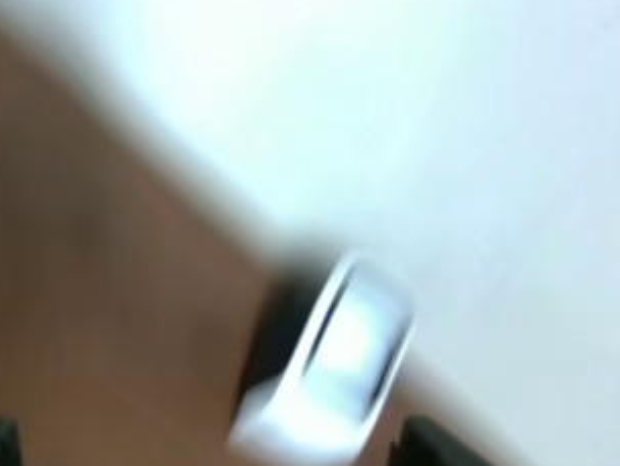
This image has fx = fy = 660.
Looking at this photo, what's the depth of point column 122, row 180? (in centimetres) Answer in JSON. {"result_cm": 46.4}
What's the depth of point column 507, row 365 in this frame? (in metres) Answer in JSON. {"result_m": 0.594}
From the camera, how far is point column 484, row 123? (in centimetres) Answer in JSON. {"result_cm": 42.8}
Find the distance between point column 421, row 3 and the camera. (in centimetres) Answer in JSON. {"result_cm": 38.3}
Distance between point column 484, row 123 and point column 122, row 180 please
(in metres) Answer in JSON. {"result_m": 0.245}
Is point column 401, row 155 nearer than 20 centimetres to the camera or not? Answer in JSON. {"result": false}
